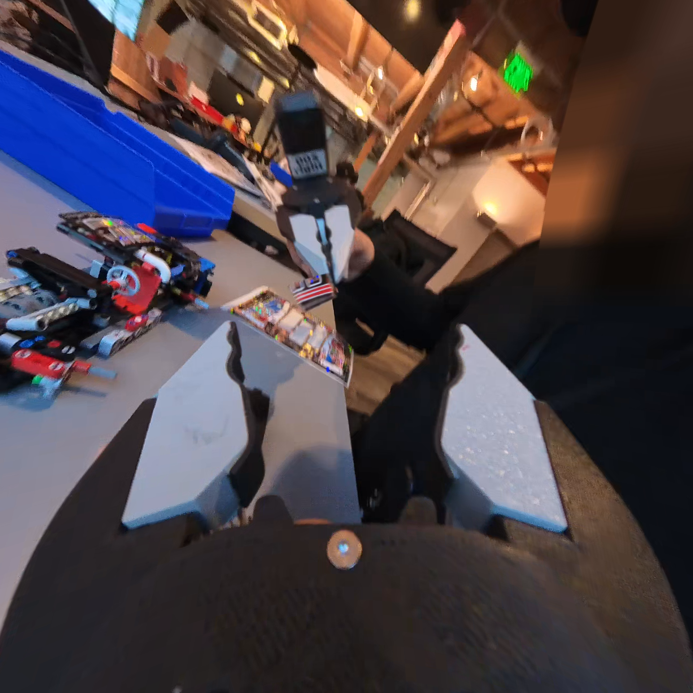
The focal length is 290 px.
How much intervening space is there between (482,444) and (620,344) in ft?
0.698

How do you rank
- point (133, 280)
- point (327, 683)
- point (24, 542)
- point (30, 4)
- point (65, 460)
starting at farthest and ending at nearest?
point (30, 4) > point (133, 280) > point (65, 460) > point (24, 542) > point (327, 683)

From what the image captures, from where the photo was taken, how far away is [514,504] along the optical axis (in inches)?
2.37

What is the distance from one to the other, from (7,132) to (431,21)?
4192 millimetres

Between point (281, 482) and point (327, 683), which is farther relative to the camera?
point (281, 482)

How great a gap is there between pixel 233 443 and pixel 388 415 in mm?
262

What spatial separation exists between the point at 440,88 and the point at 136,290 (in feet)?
14.072

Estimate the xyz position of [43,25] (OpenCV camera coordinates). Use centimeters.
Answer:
(-242.4, -256.5, 232.6)

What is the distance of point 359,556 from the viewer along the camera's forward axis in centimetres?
5.0

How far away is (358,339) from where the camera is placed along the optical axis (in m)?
1.292

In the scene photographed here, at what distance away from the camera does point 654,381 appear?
0.183 m

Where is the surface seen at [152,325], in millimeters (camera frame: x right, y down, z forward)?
(-185, -20, 278)

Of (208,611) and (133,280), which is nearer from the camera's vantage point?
(208,611)

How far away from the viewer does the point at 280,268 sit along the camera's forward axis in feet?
2.218

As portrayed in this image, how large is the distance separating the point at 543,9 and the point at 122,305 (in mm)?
4795

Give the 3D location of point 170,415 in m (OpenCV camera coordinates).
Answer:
(-0.048, 0.019, 0.080)

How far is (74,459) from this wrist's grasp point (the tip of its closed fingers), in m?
0.171

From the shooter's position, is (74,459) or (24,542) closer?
(24,542)

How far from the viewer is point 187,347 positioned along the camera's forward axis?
288 millimetres

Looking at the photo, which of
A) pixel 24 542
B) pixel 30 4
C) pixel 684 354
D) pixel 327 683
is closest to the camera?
pixel 327 683

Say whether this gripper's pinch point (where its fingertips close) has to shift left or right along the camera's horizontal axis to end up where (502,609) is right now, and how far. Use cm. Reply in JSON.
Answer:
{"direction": "right", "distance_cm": 2.4}

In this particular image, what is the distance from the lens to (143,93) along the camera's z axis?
2.609 meters

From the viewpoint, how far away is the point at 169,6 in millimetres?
2351

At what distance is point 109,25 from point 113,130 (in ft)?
1.686

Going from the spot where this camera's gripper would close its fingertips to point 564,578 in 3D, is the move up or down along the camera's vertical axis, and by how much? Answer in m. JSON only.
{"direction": "down", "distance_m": 0.055}

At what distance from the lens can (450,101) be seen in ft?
12.650

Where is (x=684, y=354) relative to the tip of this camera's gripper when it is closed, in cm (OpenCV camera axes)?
(21.0, 2.0, 2.8)
